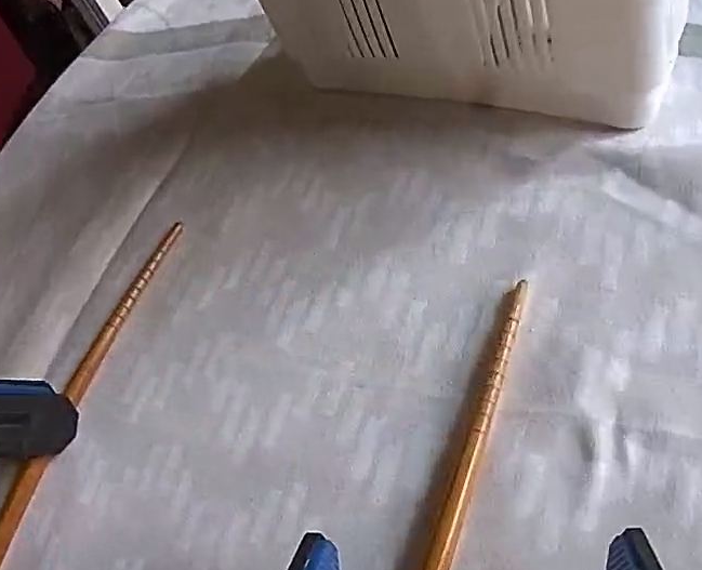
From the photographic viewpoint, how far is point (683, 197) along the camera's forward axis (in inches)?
6.66

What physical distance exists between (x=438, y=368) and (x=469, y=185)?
0.061 m

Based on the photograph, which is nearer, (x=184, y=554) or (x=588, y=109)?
(x=184, y=554)

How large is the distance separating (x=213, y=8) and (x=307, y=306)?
0.716 ft

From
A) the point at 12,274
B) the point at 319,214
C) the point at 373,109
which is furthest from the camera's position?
the point at 12,274

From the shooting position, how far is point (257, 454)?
6.73 inches

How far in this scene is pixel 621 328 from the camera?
0.154m

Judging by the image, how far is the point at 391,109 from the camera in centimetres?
22.9

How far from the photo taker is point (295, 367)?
182 millimetres

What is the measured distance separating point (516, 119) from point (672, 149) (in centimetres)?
5.1

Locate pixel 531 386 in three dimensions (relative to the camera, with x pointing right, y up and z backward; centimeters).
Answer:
(4.3, -2.4, -15.4)

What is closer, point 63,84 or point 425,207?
point 425,207

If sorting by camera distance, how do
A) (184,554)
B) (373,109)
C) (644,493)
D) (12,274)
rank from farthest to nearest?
(12,274), (373,109), (184,554), (644,493)

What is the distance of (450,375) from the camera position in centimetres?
16.4

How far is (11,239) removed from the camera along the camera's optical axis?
0.278 m

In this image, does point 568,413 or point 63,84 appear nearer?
point 568,413

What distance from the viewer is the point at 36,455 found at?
182mm

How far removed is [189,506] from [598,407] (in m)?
0.109

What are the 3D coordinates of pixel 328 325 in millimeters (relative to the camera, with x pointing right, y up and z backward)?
(-6, -11, -186)

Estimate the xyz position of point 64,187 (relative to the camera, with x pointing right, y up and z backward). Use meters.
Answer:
(-0.131, 0.047, -0.282)

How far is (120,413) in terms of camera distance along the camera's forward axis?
0.197 m

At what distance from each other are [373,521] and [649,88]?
141 millimetres

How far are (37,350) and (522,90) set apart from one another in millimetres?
190
